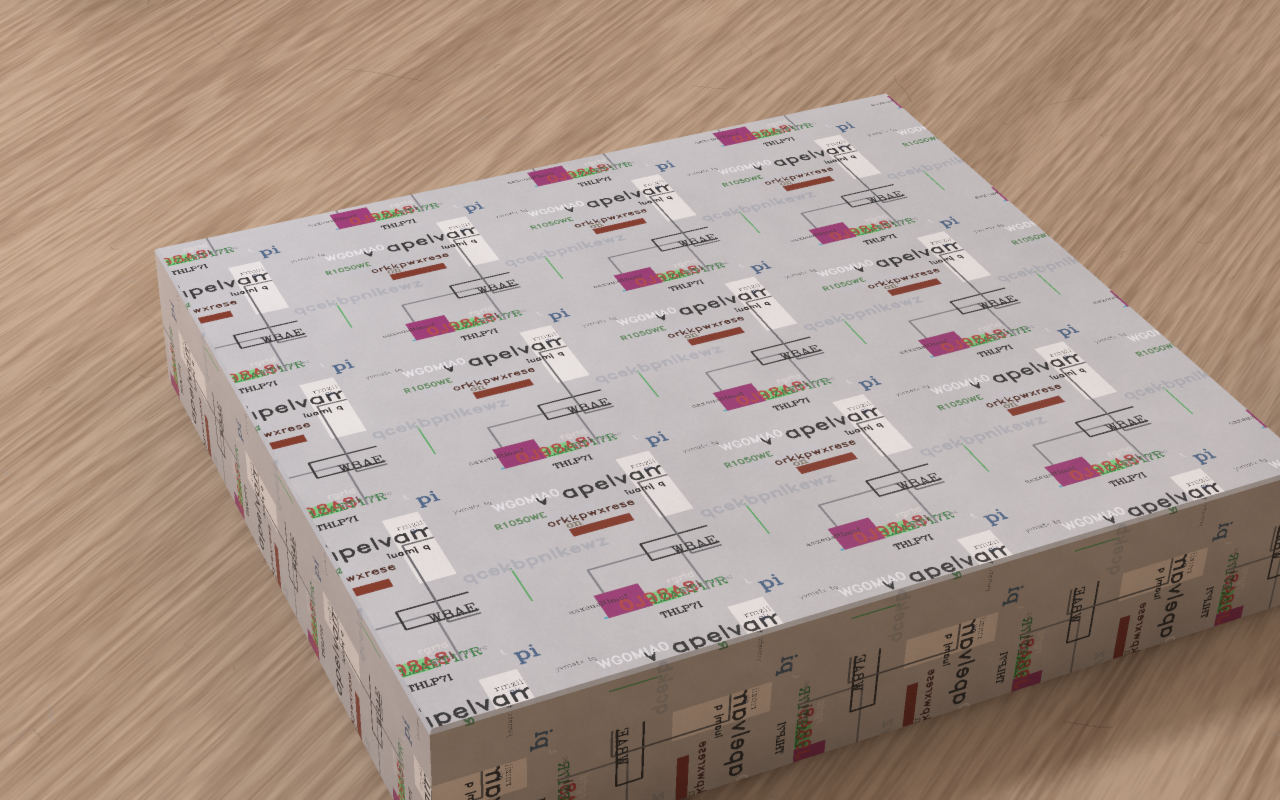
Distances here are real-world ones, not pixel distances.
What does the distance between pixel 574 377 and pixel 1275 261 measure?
0.245 metres

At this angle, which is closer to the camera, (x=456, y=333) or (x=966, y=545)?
(x=966, y=545)

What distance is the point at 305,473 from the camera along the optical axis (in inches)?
21.31

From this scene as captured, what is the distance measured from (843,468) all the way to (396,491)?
0.336 feet

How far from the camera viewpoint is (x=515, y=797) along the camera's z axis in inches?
19.47

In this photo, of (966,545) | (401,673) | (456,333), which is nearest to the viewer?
(401,673)

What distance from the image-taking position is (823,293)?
1.993 feet

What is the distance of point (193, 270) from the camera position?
61.0cm

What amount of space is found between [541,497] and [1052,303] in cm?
15.2

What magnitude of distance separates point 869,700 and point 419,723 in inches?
4.20

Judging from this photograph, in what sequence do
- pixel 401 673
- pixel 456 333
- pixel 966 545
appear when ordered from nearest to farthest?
pixel 401 673 < pixel 966 545 < pixel 456 333

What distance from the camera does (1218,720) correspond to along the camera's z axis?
0.543 meters

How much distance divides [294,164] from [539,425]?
0.704 ft

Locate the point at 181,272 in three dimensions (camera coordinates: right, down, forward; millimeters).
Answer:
(-117, -33, 609)

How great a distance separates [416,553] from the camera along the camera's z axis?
0.519 metres

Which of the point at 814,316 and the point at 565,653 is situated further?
the point at 814,316

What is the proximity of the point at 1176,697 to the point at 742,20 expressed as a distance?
1.161 feet

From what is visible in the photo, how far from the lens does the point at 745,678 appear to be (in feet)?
1.659

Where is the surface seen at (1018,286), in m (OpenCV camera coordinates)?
(0.097, -0.029, 0.612)

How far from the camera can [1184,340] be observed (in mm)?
670

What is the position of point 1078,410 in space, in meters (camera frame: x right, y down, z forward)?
(0.105, 0.002, 0.568)

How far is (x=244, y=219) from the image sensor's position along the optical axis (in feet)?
2.336
